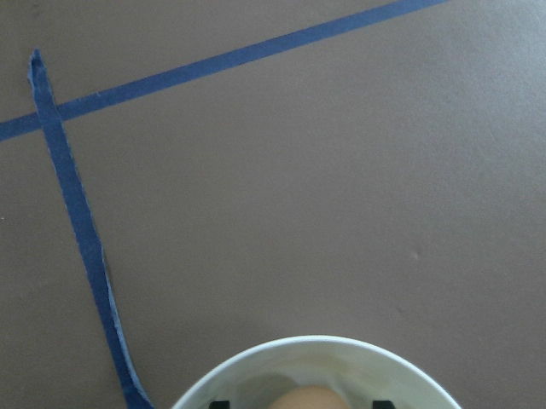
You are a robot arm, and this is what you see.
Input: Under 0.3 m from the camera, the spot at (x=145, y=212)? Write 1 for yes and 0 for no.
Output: 1
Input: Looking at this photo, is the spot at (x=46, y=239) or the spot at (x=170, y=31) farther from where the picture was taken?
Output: spot at (x=170, y=31)
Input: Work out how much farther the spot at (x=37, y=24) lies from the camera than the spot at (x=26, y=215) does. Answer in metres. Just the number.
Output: 0.031
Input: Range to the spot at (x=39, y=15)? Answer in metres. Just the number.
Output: 0.216
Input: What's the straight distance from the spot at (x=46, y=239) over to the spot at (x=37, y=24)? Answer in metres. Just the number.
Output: 0.122
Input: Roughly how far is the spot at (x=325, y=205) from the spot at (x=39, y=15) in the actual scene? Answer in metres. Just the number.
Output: 0.187
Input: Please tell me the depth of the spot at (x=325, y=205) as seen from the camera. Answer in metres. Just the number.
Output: 0.198
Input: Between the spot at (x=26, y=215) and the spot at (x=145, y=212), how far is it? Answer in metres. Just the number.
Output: 0.054
